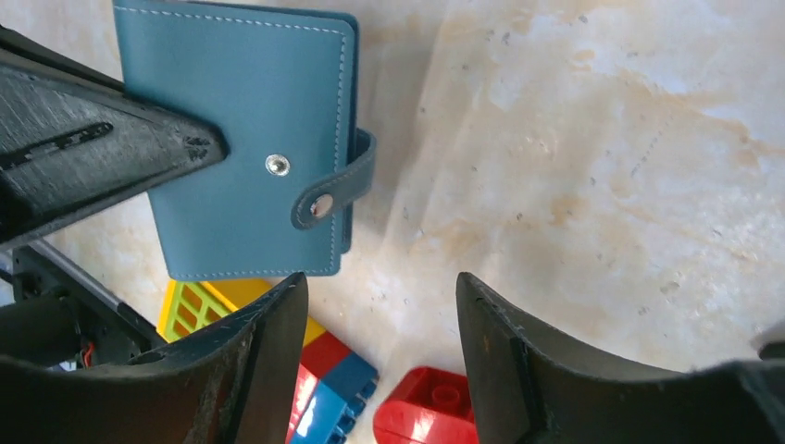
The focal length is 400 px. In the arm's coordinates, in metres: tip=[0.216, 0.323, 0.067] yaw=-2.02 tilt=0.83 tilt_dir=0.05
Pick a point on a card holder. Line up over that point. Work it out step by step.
Card holder: pixel (249, 67)
Where the gripper would land: (434, 251)
Error right in the picture ≈ -0.038 m
Error up in the picture ≈ 0.074 m
Picture right, in the arm's axes = (cos(yaw), sin(yaw)) = (cos(-2.02), sin(-2.02)) = (-0.434, -0.901)
Picture up, in the arm's axes = (-sin(yaw), cos(yaw)) = (0.901, -0.434)
Move = error right × picture right + error up × picture up = -0.038 × (-0.434, -0.901) + 0.074 × (0.901, -0.434) = (0.083, 0.002) m
Target = tip + move = (0.216, 0.323) + (0.083, 0.002) = (0.299, 0.325) m
Distance to move = √(0.083² + 0.002²) = 0.083 m
Lined up to begin with (within 0.02 m)? 0.083 ≥ 0.02, so no
